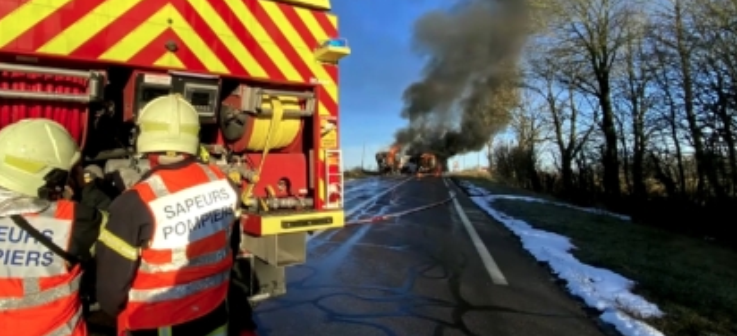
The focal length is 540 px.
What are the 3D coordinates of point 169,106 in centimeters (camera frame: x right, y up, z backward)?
(-83, 26, -216)

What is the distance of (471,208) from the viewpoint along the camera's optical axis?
1672 cm

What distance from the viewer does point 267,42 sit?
3633mm

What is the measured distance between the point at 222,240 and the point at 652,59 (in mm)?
19404

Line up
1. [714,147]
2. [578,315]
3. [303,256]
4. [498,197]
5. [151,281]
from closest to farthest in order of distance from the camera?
[151,281], [303,256], [578,315], [714,147], [498,197]

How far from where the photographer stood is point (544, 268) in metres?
7.15

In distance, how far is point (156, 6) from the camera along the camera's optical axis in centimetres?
314

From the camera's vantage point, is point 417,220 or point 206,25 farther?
point 417,220

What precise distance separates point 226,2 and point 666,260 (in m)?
7.87

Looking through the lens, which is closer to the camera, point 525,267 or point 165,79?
point 165,79

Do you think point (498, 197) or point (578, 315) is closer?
point (578, 315)

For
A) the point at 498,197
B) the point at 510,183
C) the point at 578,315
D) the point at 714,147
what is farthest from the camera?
the point at 510,183

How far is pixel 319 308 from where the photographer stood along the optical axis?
484cm

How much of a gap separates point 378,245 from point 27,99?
20.7 feet

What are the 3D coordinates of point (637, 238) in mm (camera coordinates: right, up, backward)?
(5422, -1457, -11619)

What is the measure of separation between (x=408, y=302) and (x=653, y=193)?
53.5ft

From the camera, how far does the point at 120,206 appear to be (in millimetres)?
1866

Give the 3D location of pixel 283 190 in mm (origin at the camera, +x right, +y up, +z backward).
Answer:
(-641, -168, -3956)

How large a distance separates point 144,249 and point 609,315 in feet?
14.1

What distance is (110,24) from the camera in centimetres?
297

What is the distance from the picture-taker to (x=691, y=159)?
17.2 meters

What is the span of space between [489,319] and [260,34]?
3.03 meters

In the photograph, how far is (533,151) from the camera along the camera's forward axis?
37.5 metres
